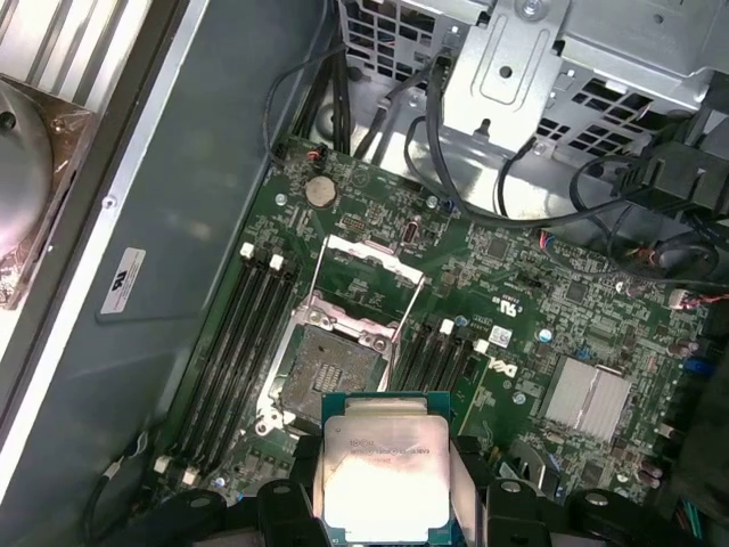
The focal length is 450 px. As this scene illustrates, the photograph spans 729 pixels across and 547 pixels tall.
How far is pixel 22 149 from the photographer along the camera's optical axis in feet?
0.991

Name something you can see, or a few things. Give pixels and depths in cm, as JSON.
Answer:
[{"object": "board", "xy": [547, 309], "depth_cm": 29.5}, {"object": "white sticker", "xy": [123, 282], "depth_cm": 19.4}, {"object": "cpu", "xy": [382, 472], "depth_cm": 15.6}, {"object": "case wall", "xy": [195, 171], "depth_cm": 21.1}]

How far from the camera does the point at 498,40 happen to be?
0.221 metres

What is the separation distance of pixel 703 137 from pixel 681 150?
0.046 ft

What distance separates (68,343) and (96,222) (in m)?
0.044

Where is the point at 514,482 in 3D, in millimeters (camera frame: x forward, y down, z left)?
(113, 51, -38)

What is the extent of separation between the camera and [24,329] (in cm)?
15.4

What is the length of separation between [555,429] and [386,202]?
184mm

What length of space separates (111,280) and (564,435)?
0.276 m

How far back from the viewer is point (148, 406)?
0.925 feet

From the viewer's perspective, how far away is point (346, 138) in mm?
315

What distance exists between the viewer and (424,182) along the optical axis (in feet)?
0.912

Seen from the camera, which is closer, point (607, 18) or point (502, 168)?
point (607, 18)

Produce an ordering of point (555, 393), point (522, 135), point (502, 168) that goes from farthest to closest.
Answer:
point (502, 168)
point (555, 393)
point (522, 135)

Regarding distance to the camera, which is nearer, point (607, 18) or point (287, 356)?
point (607, 18)

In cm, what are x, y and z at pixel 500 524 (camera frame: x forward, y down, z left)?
(9.3, 5.1, -2.9)

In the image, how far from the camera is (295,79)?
29.2 cm

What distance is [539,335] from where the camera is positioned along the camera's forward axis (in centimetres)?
29.1
